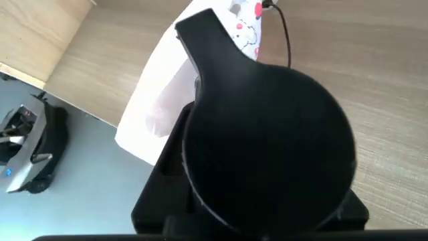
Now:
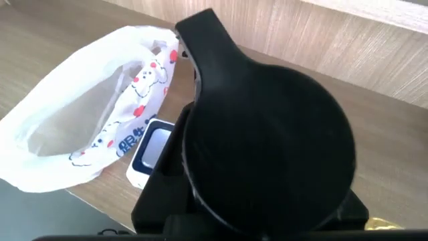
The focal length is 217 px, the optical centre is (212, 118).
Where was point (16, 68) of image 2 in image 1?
[117, 62]
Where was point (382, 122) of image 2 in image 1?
out of view
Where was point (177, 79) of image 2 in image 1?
[265, 37]
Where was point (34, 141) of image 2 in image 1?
[148, 122]
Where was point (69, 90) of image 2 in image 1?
[166, 72]
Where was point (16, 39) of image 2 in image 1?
[110, 36]
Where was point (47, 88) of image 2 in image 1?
[150, 73]
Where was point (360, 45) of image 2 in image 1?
out of view
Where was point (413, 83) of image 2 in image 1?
out of view
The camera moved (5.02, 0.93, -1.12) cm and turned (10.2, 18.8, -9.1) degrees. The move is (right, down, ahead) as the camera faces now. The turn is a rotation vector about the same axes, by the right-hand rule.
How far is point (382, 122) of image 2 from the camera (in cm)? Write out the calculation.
Match in image 1: out of view, so can't triangulate
Estimated depth ≈ 43.9 cm
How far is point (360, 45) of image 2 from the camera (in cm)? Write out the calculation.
Match in image 1: out of view, so can't triangulate
Estimated depth ≈ 41.4 cm
